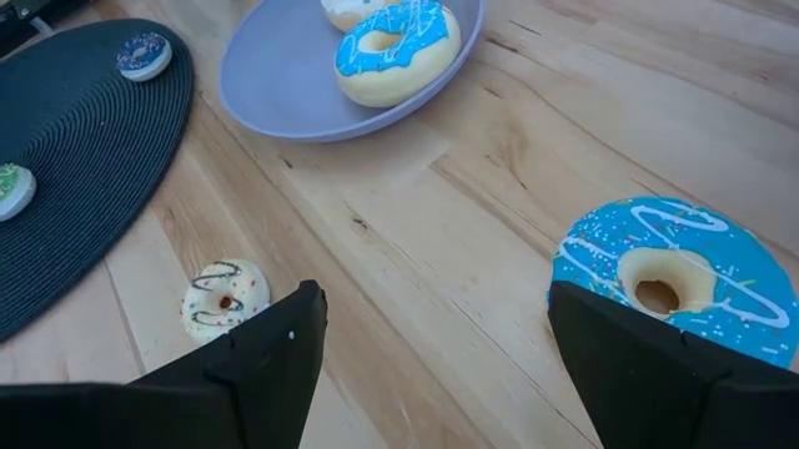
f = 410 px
Suppose the small cream donut seen at (229, 294) is pushed on its right side, camera view. Does it slide toward the large blue donut seen at (412, 18)?
A) yes
B) no

B

Which direction, right or left, in the camera's frame, would you tell someone to slide the gripper so it sits level with the small cream donut seen at (229, 294) side to side?
A) right
B) left

B

